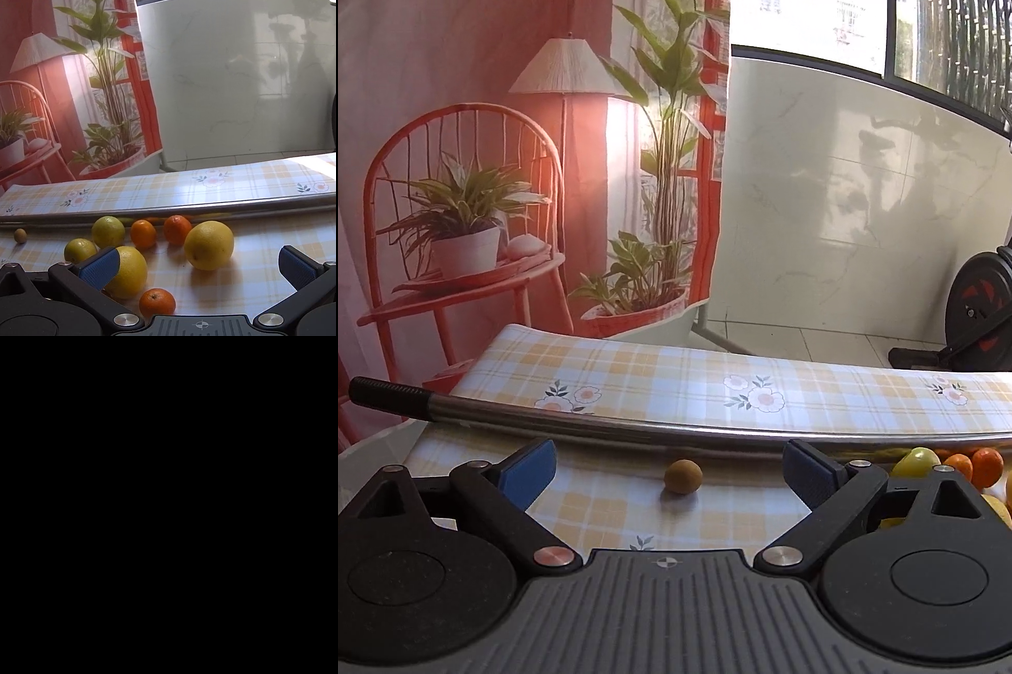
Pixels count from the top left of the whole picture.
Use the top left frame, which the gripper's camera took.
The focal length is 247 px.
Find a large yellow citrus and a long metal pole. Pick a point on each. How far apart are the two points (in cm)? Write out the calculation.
Large yellow citrus: at (208, 245), depth ≈ 26.0 cm
Long metal pole: at (177, 212), depth ≈ 34.5 cm
Difference across the image ≈ 5.0 cm
Depth difference = 34.5 − 26.0 = 8.5 cm
Total distance = √(difference across the image² + depth difference²) = √(5.0² + 8.5²) = 9.9 cm
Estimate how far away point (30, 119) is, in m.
0.775
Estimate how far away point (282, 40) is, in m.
1.100
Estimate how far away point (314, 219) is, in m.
0.324
